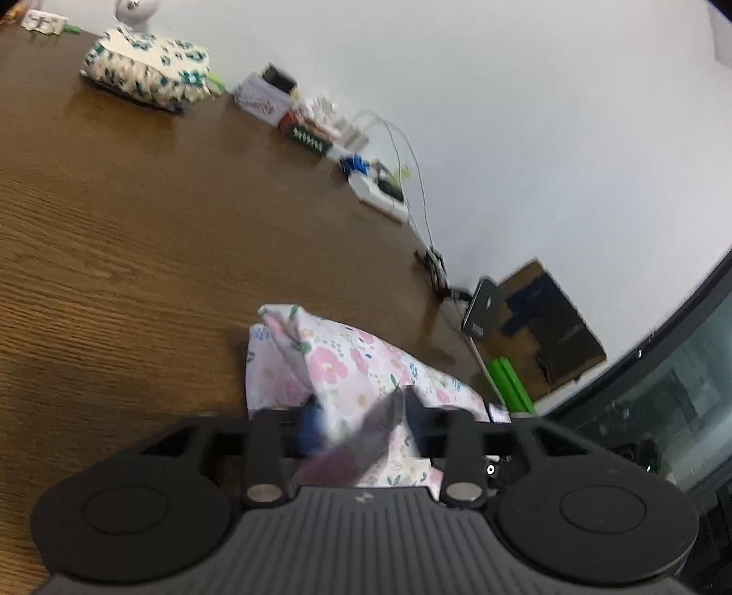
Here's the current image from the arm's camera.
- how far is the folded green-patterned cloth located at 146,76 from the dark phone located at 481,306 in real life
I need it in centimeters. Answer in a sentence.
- The segment joining the dark phone located at 481,306 and the folded green-patterned cloth located at 146,76 has a length of 53.0 cm.
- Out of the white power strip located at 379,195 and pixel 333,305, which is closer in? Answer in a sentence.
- For the white power strip located at 379,195 versus pixel 333,305, closer to the camera is pixel 333,305.
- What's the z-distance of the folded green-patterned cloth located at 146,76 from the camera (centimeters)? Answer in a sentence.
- The folded green-patterned cloth located at 146,76 has a depth from the camera of 25.5 cm.
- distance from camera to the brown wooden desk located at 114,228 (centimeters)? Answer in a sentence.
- In camera coordinates, the brown wooden desk located at 114,228 has a depth of 18.3 cm.
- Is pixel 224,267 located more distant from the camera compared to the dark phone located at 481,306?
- no
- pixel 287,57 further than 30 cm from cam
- yes
